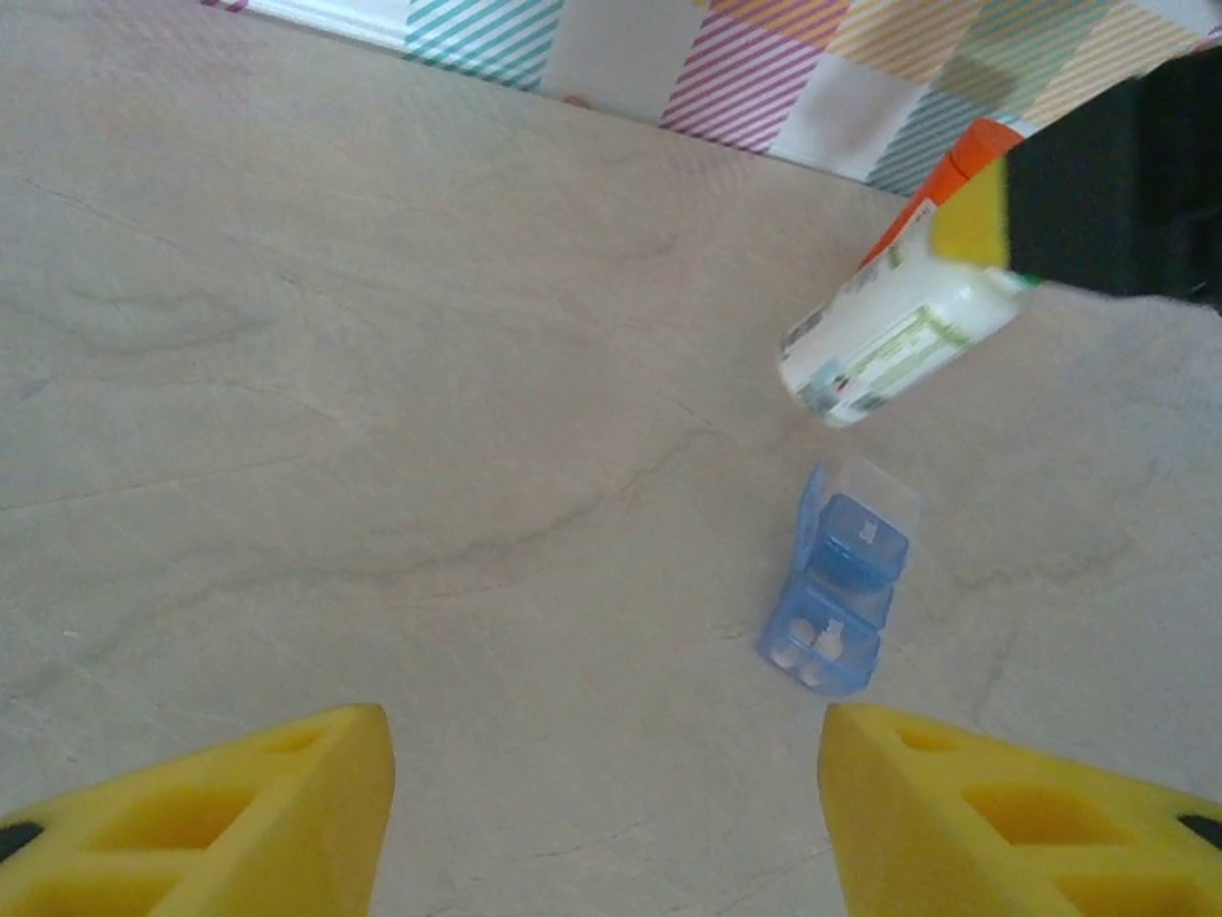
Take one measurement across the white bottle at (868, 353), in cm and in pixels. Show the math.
Real span: about 8.1 cm
Endpoints: (810, 407), (967, 265)
Span in the image = sqrt((967 - 810)^2 + (407 - 265)^2) = 212 px
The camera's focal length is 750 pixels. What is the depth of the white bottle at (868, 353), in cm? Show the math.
Depth = focal length * real span / span in the image = 750 * 8.1 / 212 = 28.7 cm
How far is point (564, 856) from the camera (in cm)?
22.8
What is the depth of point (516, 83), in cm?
48.6
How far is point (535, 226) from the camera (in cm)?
40.5
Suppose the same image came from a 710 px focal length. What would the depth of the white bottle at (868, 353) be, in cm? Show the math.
Depth = focal length * real span / span in the image = 710 * 8.1 / 212 = 27.1 cm
